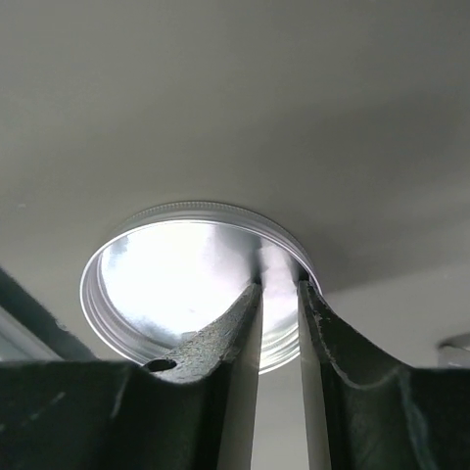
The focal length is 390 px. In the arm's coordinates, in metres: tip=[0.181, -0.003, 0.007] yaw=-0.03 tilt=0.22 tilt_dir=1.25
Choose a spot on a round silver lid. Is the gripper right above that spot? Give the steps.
Round silver lid: pixel (179, 261)
Where the gripper would land: (280, 290)
Error right in the image ≈ -0.035 m
Error up in the image ≈ 0.016 m
Image right, in the arm's axes = (cos(yaw), sin(yaw)) = (cos(-0.03), sin(-0.03)) = (1.000, -0.030)
Image up, in the arm's axes = (-sin(yaw), cos(yaw)) = (0.030, 1.000)
Move = error right × image right + error up × image up = -0.035 × (1.000, -0.030) + 0.016 × (0.030, 1.000) = (-0.035, 0.017) m
Goal = tip + move = (0.181, -0.003) + (-0.035, 0.017) = (0.146, 0.014) m
Distance to move = √((-0.035)² + 0.017²) = 0.039 m
Lined up (within 0.02 m)? 0.039 ≥ 0.02, so no
